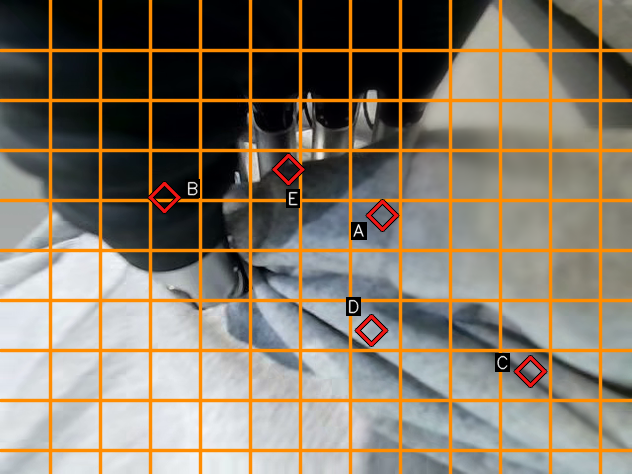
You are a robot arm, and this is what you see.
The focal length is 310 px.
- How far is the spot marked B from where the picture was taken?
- 62 millimeters
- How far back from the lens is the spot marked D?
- 99 millimeters
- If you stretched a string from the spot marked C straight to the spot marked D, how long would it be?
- 45 millimeters
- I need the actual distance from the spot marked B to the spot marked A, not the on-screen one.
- 55 millimeters
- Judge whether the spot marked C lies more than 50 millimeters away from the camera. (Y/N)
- Y
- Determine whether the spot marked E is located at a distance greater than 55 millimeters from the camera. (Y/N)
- Y
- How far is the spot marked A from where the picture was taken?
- 85 millimeters
